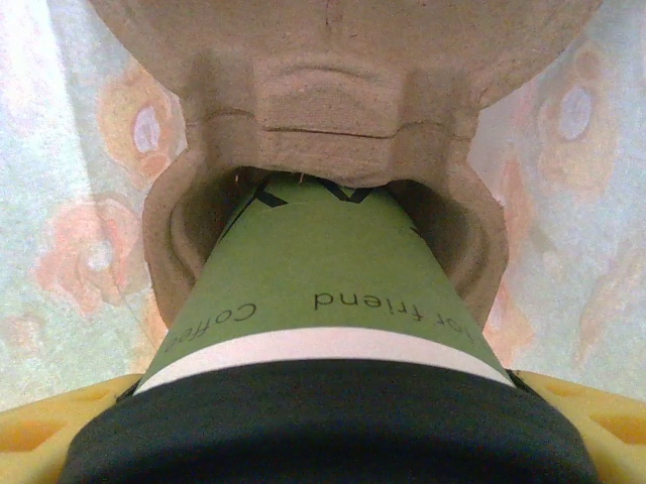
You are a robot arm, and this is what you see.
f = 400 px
Depth order question: does the brown pulp carrier near (323, 101) come after the takeout coffee near (323, 292) going away from the camera? (yes/no)
Answer: Yes.
So which is further, the spot at (644, 238) or the black lid near (323, 429)?
Answer: The spot at (644, 238) is more distant.
Depth reading at the spot at (255, 370) in m?
Answer: About 0.053 m.
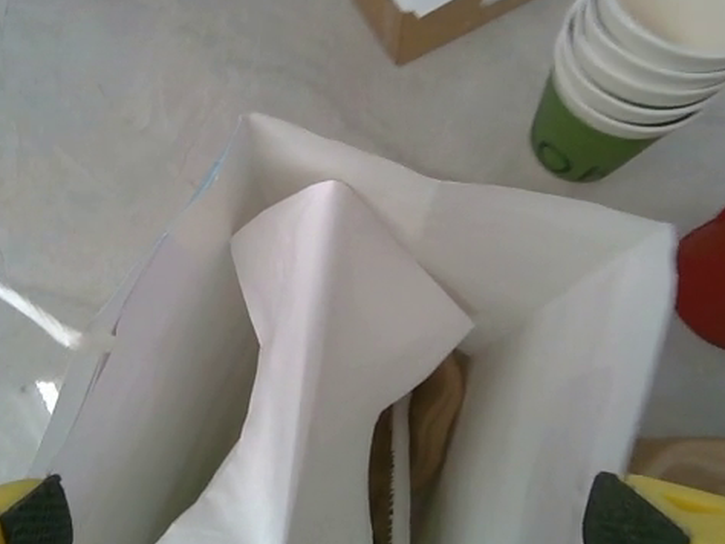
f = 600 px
Depth order question: does the paper bag near (552, 312) come after the spot at (74, 332) going away from the camera? (yes/no)
Answer: Yes.
So which is further, the spot at (606, 411) or the spot at (429, 509)?
Answer: The spot at (429, 509) is more distant.
Depth reading at the spot at (312, 119) in m?
Answer: About 0.452 m.
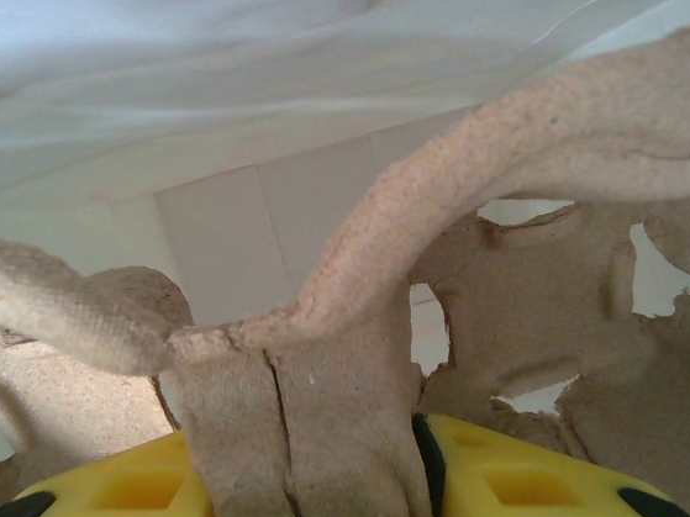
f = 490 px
So which is further, the carrier near (343, 268) or the spot at (648, 412)?
Answer: The spot at (648, 412) is more distant.
Depth reading at the spot at (565, 333) in m?
Answer: About 0.099 m.
